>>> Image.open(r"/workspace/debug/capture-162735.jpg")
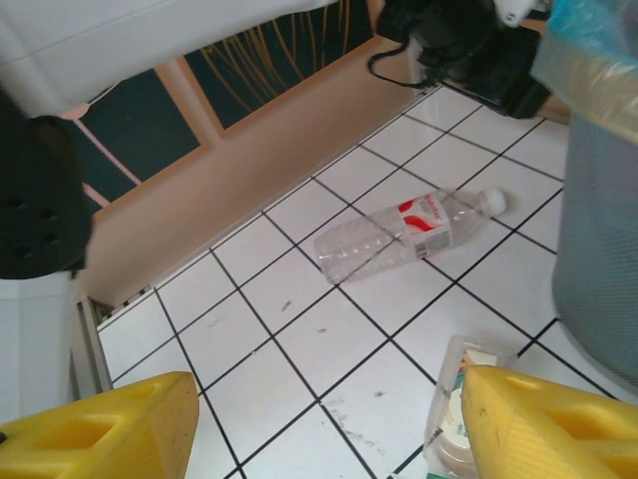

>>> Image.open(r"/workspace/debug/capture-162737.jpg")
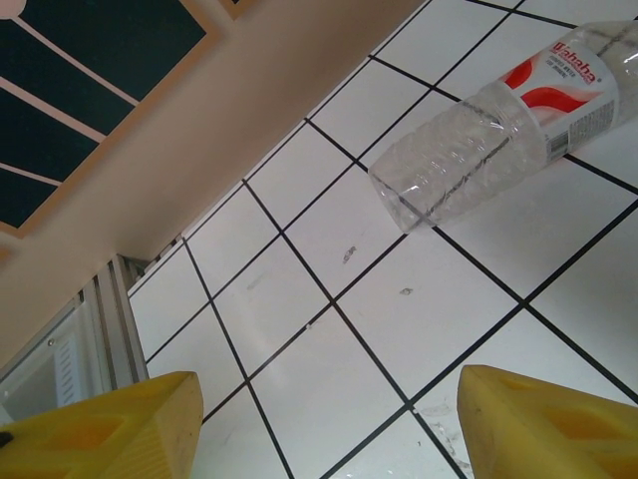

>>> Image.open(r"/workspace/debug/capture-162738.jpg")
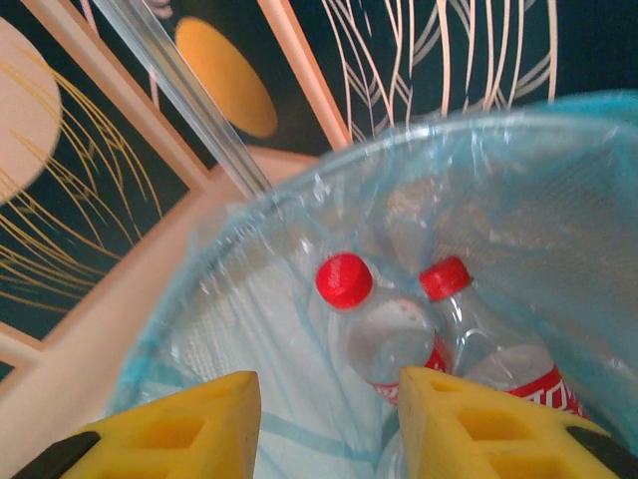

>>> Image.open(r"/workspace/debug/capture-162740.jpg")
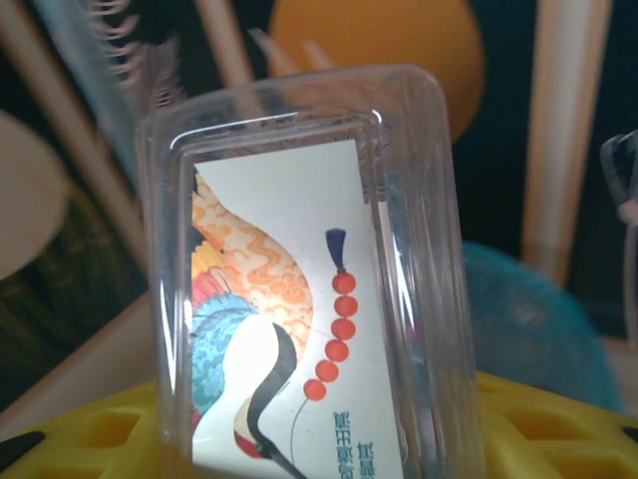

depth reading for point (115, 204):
65.8 cm
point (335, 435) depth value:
6.0 cm
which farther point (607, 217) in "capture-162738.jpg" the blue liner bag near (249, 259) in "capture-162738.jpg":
the blue liner bag near (249, 259) in "capture-162738.jpg"
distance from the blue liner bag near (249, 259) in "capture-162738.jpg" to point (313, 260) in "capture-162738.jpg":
4.0 cm
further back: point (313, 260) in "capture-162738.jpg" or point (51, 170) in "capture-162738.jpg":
point (51, 170) in "capture-162738.jpg"
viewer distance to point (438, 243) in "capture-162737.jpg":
30.1 cm
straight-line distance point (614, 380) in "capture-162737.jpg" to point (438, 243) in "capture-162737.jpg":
13.5 cm
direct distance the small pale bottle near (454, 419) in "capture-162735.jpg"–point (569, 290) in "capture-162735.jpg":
14.9 cm
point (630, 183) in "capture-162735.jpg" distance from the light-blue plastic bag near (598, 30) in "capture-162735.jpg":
7.9 cm
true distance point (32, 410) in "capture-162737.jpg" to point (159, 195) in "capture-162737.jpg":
30.0 cm
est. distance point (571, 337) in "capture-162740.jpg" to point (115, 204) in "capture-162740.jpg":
66.2 cm
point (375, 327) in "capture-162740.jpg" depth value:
6.1 cm
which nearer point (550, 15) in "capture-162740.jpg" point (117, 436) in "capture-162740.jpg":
point (117, 436) in "capture-162740.jpg"
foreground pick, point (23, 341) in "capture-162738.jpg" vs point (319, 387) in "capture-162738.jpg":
point (319, 387) in "capture-162738.jpg"
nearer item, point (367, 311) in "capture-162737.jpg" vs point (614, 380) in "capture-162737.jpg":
point (614, 380) in "capture-162737.jpg"
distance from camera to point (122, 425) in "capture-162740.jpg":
6.8 cm
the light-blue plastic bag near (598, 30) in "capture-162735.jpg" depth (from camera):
19.0 cm
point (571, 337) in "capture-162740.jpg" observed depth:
24.3 cm
